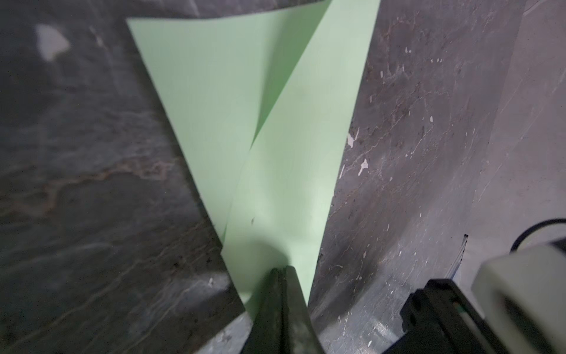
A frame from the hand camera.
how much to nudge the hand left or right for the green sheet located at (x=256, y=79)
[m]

My estimate is 0.008 m left.

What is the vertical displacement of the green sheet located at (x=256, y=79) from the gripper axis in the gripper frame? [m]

Move 0.082 m up.

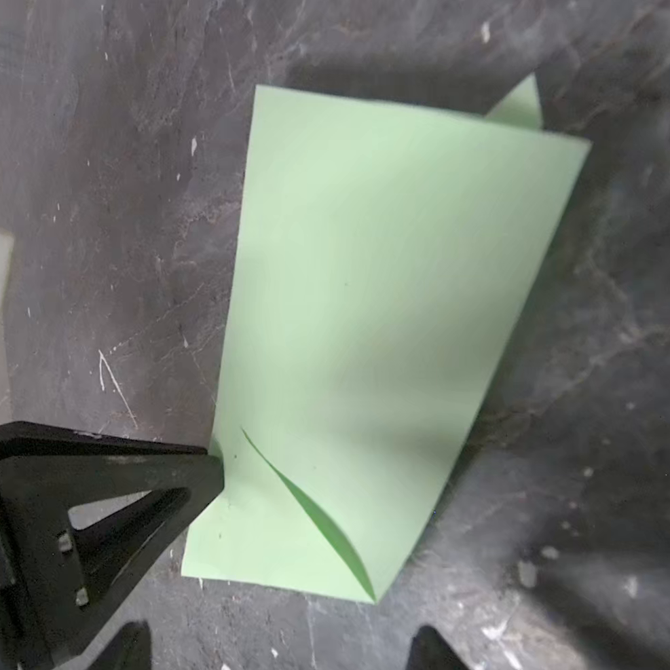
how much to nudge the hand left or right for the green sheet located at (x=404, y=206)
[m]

My estimate is 0.032 m right.

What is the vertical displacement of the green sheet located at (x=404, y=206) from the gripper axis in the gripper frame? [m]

Move 0.074 m up.

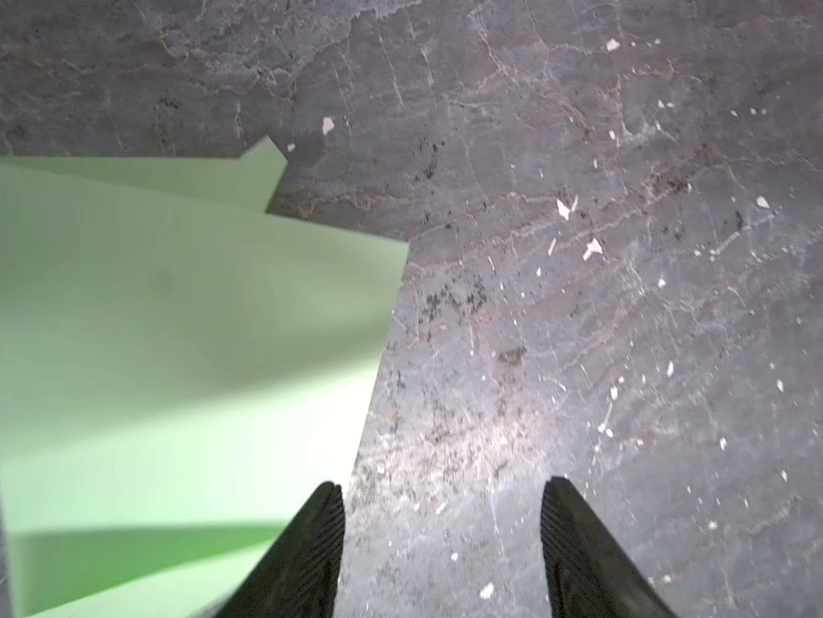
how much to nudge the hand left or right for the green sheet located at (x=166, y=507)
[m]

My estimate is 0.106 m left.

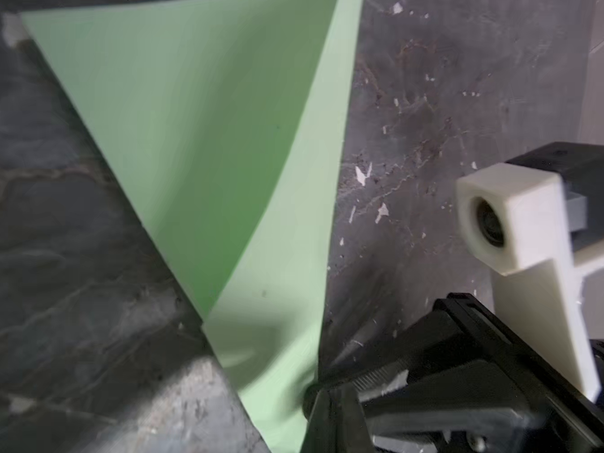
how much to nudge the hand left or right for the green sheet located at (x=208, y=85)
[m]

My estimate is 0.036 m left.

